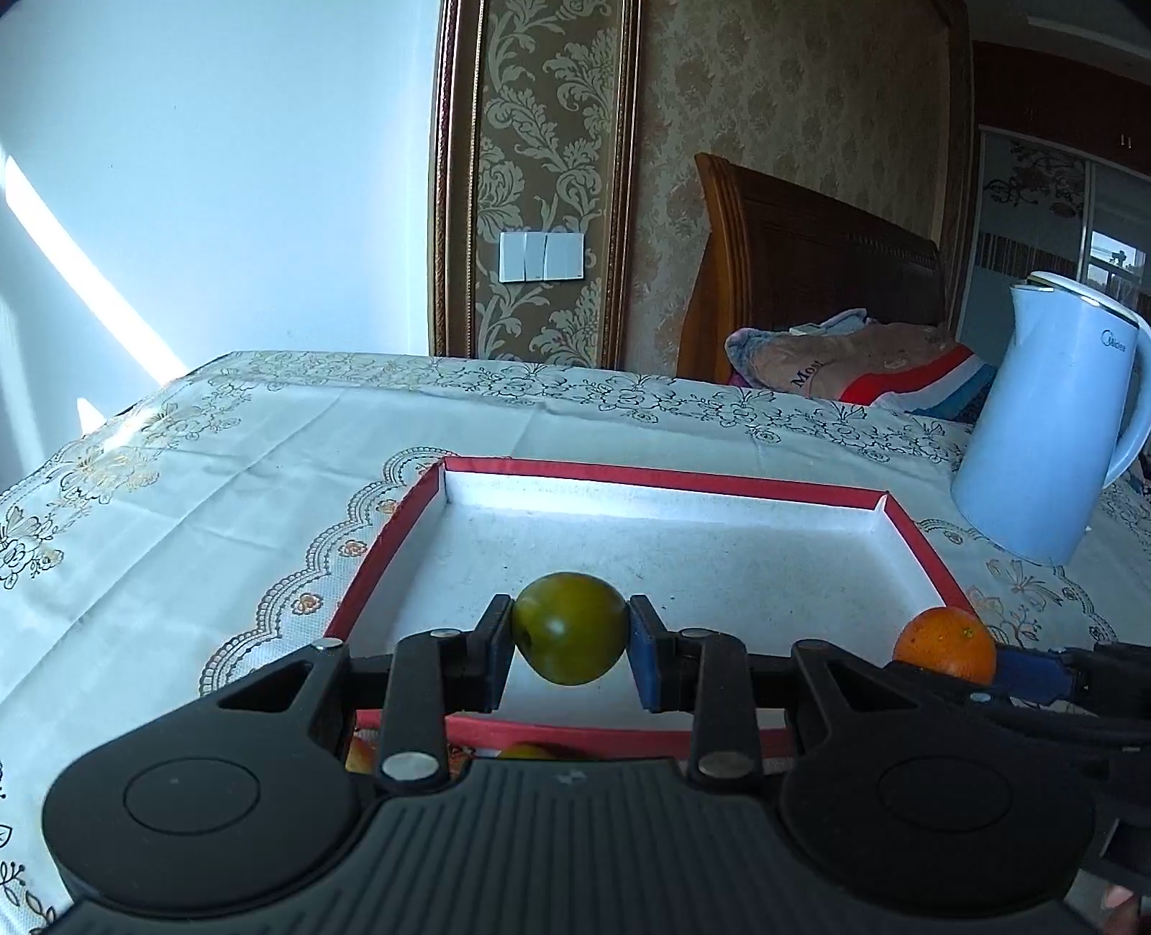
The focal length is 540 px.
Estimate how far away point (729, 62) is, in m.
0.992
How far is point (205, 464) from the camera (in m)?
0.383
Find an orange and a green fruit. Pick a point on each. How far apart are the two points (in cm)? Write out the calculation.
Orange: at (949, 641), depth ≈ 14.5 cm
Green fruit: at (569, 618), depth ≈ 13.7 cm
Gap across the image ≈ 13.2 cm
Depth gap = 14.5 - 13.7 = 0.8 cm
Total distance = sqrt(gap across the image^2 + depth gap^2) = sqrt(13.2^2 + 0.8^2) = 13.2 cm
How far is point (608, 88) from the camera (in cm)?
82.7
